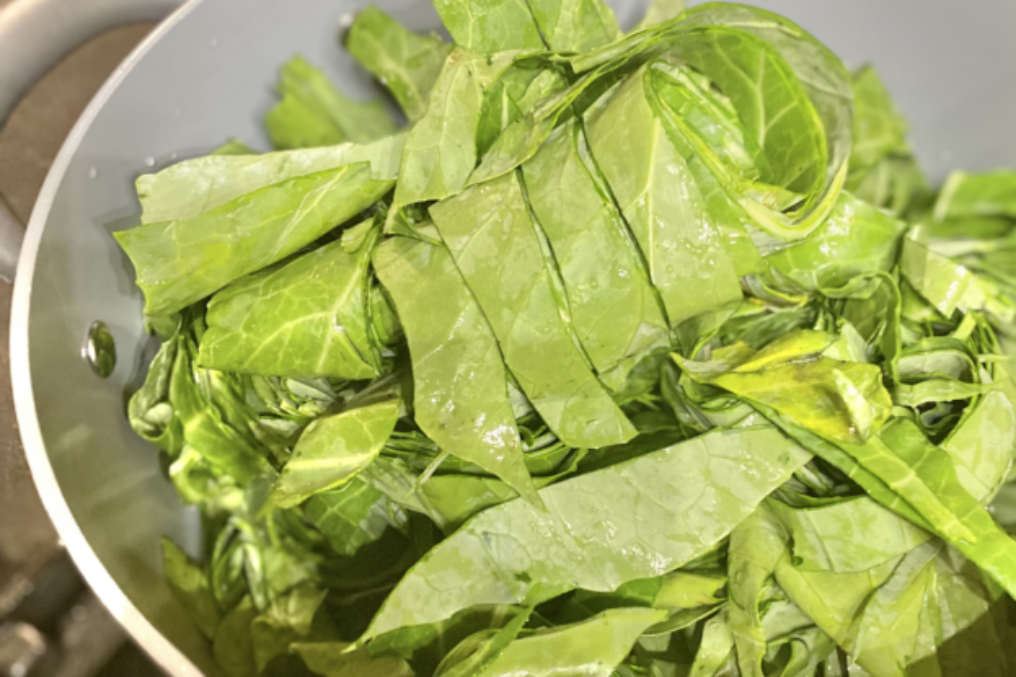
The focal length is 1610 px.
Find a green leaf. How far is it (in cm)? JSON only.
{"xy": [578, 522], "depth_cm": 33.2}
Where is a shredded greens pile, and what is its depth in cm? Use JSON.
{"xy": [628, 416], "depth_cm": 35.9}
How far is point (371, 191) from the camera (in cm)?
35.0
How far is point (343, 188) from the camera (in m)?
0.346
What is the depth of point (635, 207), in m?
0.329
